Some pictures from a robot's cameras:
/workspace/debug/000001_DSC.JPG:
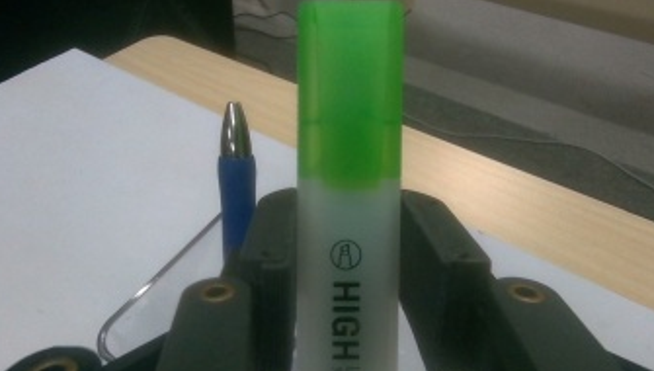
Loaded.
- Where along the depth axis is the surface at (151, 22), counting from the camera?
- 3.8 ft
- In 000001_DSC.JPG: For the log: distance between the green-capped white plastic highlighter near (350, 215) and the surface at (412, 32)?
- 6.7 ft
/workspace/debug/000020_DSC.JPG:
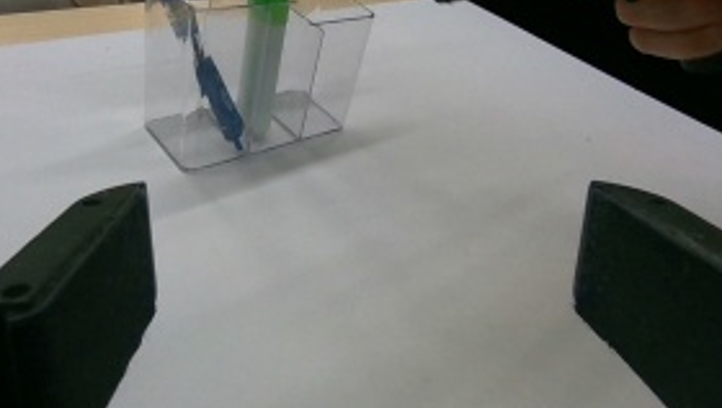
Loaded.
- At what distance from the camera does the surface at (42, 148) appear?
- 1.0 ft
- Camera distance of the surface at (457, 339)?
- 0.9 ft
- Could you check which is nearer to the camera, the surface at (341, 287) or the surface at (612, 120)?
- The surface at (341, 287)
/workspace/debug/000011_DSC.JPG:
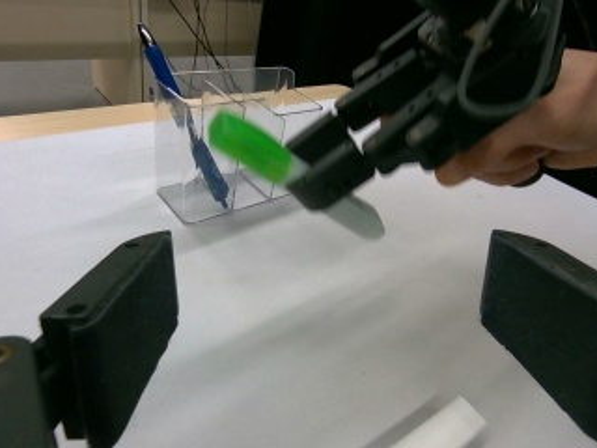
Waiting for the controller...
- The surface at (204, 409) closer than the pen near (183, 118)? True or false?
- True
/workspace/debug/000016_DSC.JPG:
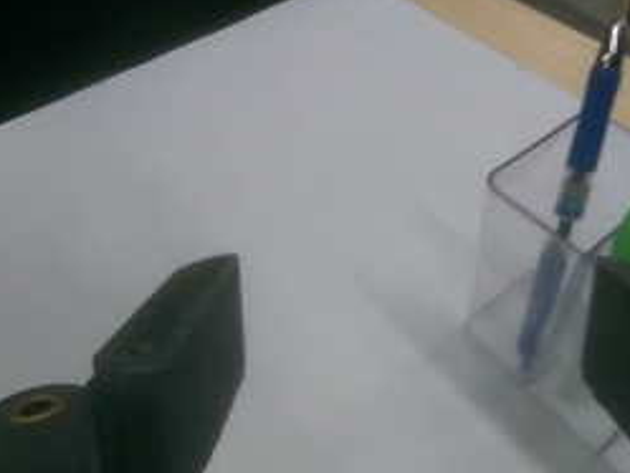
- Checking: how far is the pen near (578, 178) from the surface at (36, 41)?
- 1.3 ft
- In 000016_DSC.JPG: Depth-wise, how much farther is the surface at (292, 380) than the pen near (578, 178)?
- 0.2 ft
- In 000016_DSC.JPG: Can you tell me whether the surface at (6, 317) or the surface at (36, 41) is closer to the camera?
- The surface at (6, 317)
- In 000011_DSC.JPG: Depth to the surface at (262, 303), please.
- 0.9 ft
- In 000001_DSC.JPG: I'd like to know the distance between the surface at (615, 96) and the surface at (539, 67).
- 1.0 ft
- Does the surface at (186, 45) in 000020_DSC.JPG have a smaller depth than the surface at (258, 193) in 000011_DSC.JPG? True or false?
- True
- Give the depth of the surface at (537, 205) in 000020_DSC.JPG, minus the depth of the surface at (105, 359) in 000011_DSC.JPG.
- 1.0 ft
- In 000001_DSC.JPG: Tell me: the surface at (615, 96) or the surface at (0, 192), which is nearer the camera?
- The surface at (0, 192)
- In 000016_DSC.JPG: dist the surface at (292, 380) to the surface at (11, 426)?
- 0.7 ft
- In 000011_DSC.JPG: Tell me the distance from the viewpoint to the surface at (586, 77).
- 0.6 ft
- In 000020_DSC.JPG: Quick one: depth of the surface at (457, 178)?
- 1.3 ft
